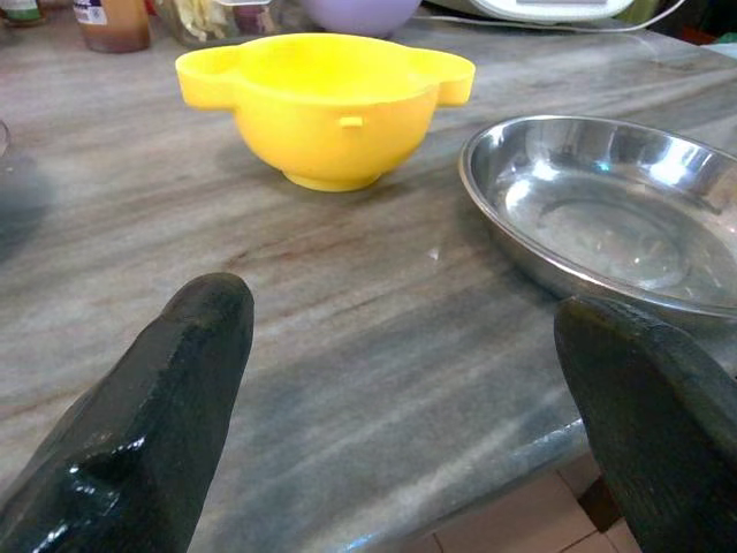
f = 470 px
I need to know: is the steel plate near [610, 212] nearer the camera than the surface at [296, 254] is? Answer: nope
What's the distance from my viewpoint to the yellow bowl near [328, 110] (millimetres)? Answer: around 189 millimetres
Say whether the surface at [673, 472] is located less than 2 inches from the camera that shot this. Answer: nope
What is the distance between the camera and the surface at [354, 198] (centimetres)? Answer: around 24 centimetres
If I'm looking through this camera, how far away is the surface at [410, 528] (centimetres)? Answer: around 13 centimetres
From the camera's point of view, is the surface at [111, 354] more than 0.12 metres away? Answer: yep
